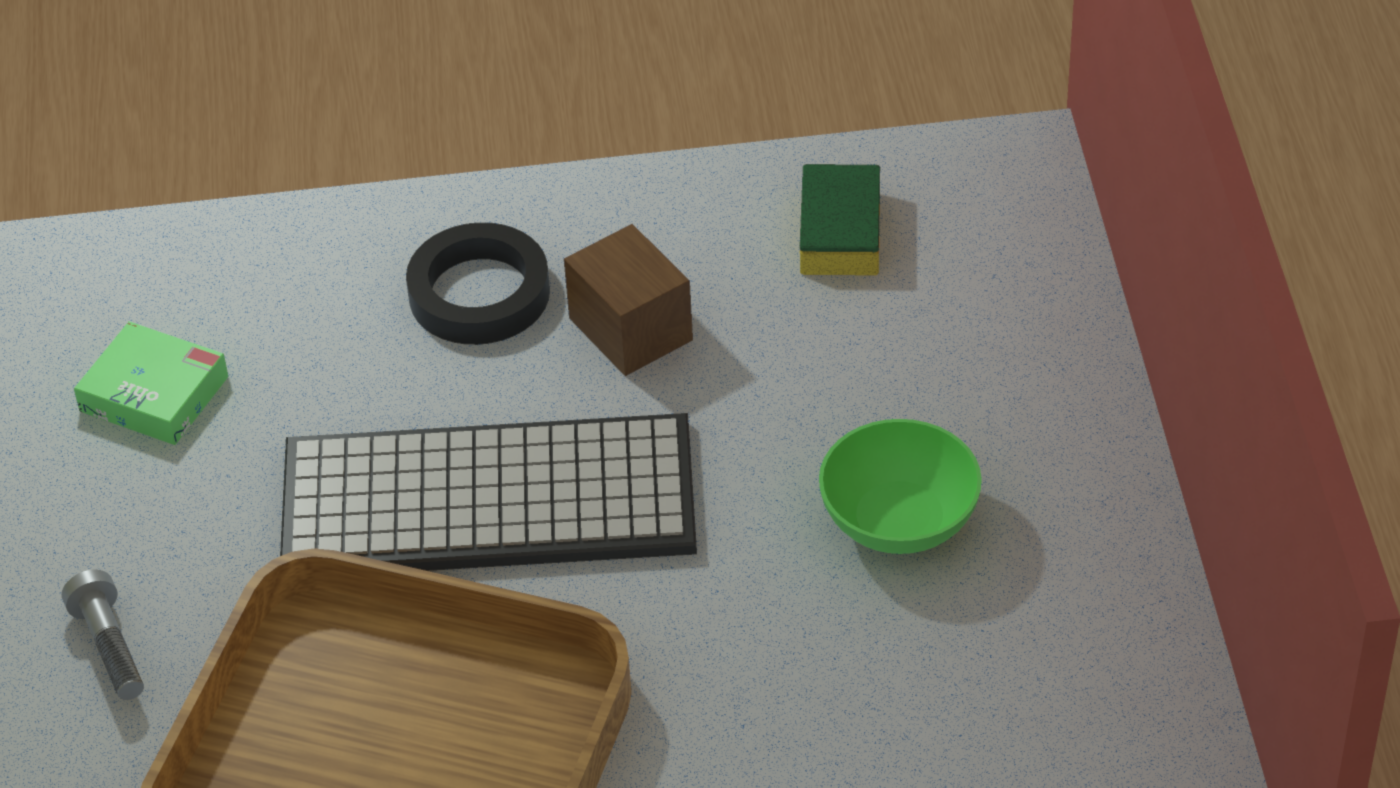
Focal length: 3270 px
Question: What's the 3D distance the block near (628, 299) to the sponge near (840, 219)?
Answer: My estimate is 0.20 metres.

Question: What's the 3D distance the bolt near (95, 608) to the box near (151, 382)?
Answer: My estimate is 0.22 metres.

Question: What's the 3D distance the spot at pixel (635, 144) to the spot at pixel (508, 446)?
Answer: My estimate is 1.17 metres.

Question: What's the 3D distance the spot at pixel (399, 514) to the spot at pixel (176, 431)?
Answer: My estimate is 0.20 metres.

